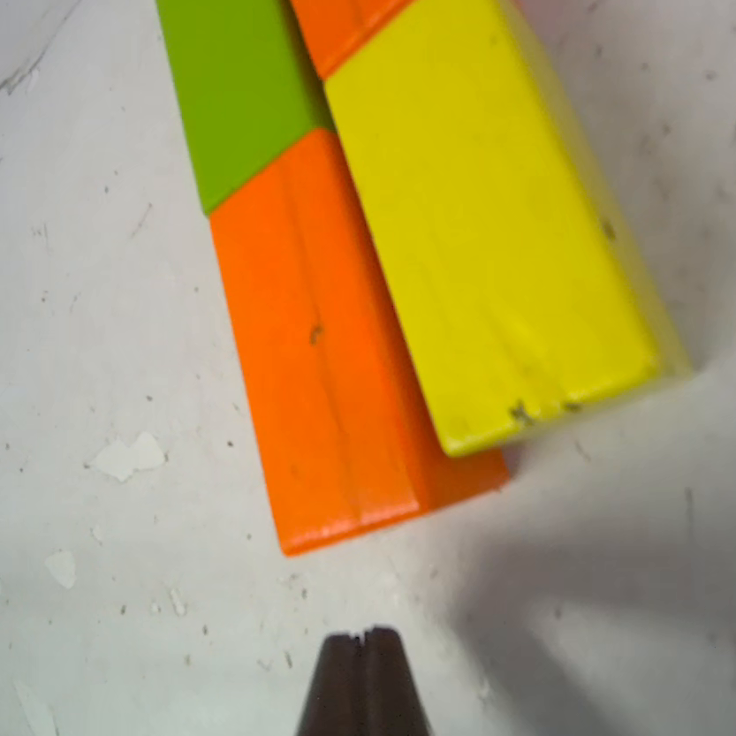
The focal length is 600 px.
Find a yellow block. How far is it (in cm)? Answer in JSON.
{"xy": [521, 288], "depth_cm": 7.5}
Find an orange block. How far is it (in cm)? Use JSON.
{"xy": [357, 465], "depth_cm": 8.8}
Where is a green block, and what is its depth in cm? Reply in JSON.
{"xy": [251, 93], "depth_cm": 10.7}
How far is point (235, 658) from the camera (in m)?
0.14
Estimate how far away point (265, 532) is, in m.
0.14
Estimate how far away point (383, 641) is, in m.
0.09
